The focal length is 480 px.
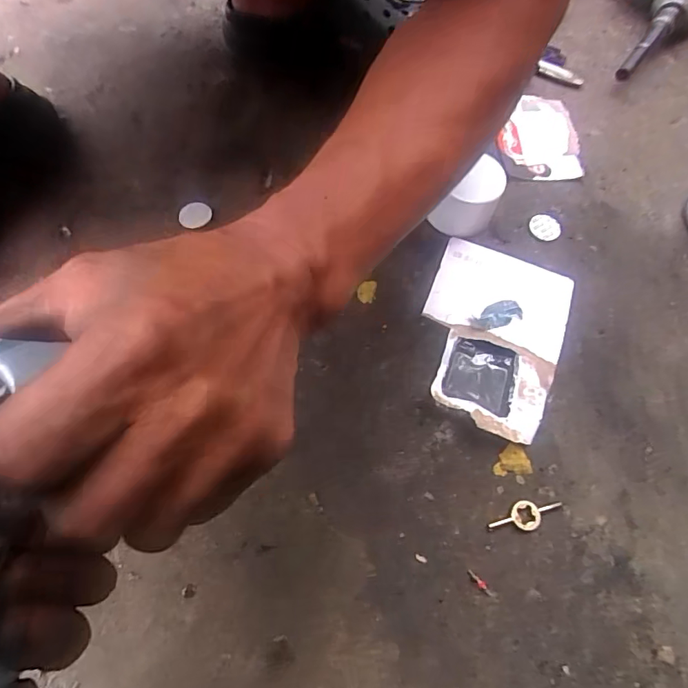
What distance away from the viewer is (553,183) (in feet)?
1.469

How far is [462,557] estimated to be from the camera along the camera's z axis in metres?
0.301

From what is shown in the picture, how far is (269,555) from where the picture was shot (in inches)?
11.67

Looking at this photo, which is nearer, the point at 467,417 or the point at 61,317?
the point at 61,317

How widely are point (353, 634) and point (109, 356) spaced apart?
23.7 cm

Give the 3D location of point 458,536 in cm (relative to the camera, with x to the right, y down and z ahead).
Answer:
(7.3, 12.3, 30.6)

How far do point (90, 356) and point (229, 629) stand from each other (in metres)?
0.226

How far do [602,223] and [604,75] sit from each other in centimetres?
20.8

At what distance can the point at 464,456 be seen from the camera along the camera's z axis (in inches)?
12.90

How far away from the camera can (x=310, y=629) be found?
0.279 m

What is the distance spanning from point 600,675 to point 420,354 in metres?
0.221

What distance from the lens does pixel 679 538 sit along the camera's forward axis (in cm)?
31.3

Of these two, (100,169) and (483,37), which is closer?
(483,37)

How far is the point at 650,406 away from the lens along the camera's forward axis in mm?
353

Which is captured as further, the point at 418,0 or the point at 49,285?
the point at 418,0

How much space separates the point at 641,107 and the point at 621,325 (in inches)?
10.89

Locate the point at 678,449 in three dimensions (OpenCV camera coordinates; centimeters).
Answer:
(23.8, 7.5, 34.0)

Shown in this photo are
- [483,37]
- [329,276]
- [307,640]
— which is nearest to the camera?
[329,276]

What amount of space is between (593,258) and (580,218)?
41 millimetres

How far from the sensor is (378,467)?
0.322 m

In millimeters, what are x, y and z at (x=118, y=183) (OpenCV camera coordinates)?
(-200, -142, 423)

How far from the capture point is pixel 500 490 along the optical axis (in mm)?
319

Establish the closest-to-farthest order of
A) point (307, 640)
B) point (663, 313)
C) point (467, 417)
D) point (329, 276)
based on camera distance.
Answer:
point (329, 276)
point (307, 640)
point (467, 417)
point (663, 313)
